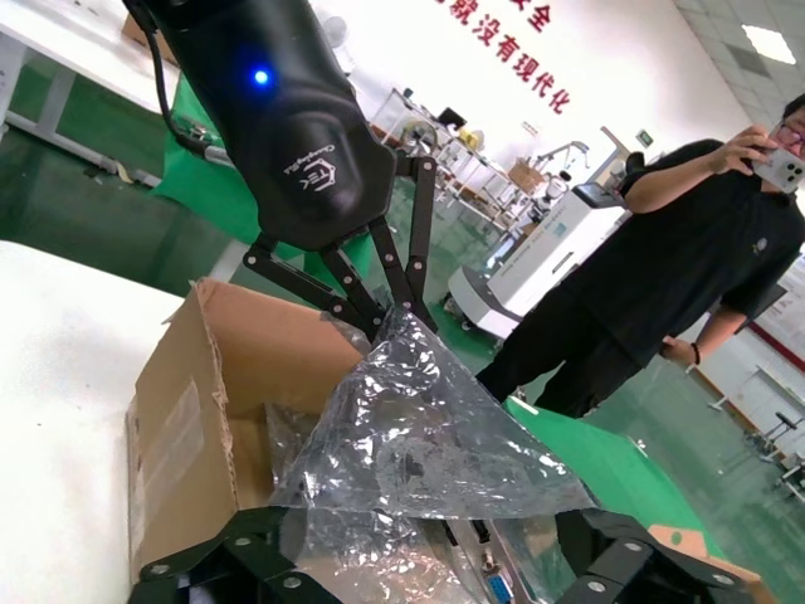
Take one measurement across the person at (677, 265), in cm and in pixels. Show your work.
True size ≈ 49.5 cm
Endpoints: (621, 226), (750, 316)
Apparent size = √((750 - 621)² + (316 - 226)²) = 157 px
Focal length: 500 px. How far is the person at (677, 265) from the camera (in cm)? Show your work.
Depth = focal length × true size / apparent size = 500 × 49.5 / 157 = 157.6 cm
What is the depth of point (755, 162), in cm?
125.5
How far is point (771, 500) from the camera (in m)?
4.966
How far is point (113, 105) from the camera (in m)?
2.539
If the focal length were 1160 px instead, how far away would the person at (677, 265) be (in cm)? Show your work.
Depth = focal length × true size / apparent size = 1160 × 49.5 / 157 = 365.7 cm
